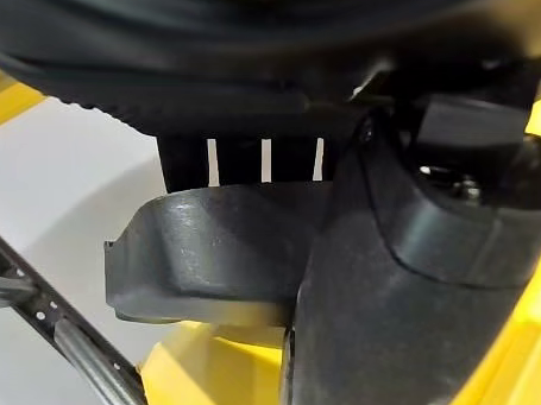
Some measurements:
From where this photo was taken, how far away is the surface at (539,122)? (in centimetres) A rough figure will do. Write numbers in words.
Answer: eighteen centimetres
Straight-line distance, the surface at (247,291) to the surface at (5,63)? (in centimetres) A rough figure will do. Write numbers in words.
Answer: seven centimetres
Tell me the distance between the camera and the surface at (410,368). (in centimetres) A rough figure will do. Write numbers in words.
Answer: seven centimetres
